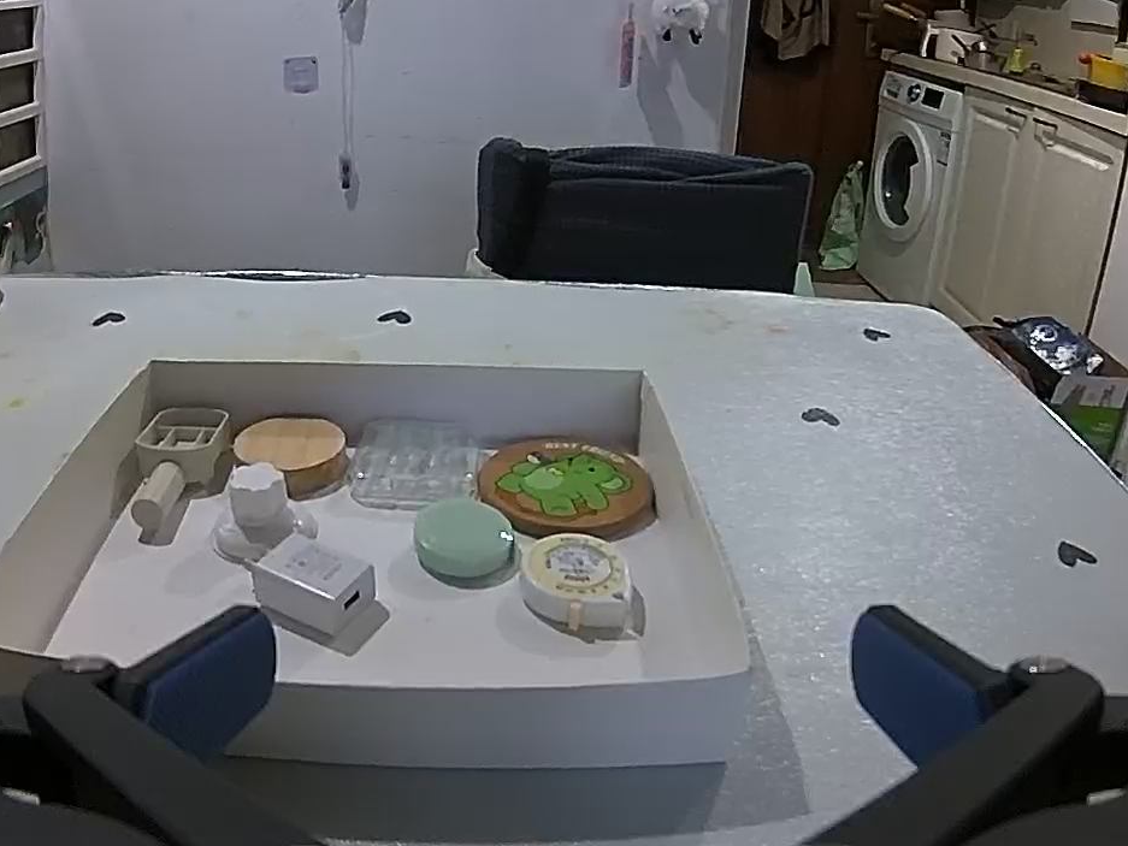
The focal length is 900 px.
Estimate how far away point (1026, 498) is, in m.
0.53
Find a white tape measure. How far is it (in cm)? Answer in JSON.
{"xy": [576, 578], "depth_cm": 40.9}
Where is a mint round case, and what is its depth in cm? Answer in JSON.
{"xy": [465, 542], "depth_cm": 43.1}
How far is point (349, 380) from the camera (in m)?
0.54
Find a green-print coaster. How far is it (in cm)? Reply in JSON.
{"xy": [565, 486], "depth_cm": 49.5}
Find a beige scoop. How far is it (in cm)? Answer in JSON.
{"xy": [175, 460], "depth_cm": 47.1}
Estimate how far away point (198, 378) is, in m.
0.52
